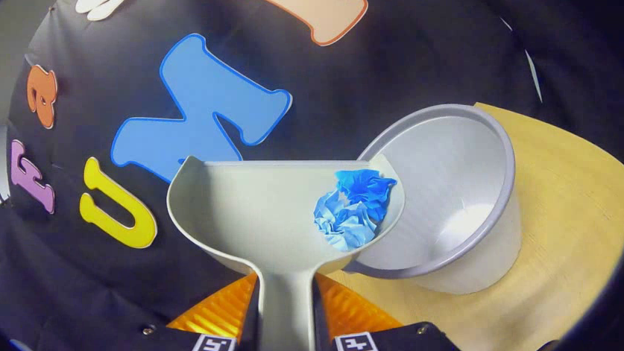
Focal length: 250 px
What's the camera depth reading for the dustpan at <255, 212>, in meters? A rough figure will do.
The depth is 0.18 meters.

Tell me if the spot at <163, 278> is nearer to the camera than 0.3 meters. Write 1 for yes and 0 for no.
0

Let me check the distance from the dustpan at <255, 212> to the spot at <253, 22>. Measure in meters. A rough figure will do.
My estimate is 0.43 meters.

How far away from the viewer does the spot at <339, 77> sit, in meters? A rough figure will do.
I'd say 0.44 meters.

